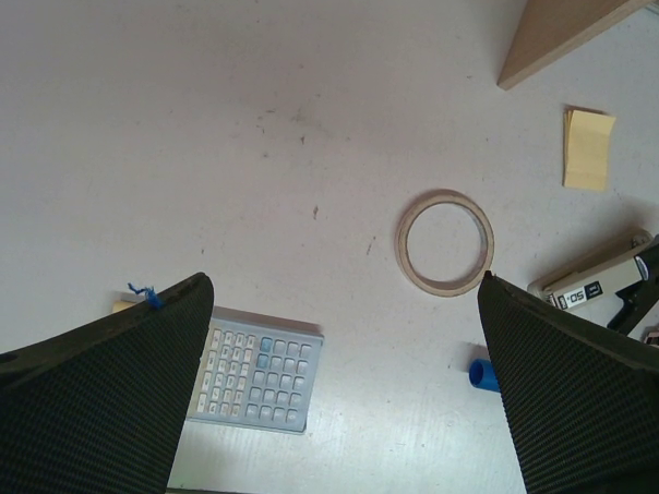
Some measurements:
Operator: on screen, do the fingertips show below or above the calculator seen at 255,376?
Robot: Above.
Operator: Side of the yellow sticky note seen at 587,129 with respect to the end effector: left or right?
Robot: Right.
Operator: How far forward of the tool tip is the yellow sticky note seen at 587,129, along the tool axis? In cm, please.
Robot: ~26.8 cm.
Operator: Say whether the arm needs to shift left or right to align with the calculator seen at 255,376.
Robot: Left.
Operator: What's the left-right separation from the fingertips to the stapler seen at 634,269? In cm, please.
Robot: Right 25.8 cm.
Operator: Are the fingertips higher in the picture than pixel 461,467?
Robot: Yes.
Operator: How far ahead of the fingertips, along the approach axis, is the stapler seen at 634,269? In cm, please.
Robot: ~13.5 cm.
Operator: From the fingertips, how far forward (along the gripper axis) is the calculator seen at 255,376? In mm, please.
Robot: ~46 mm.
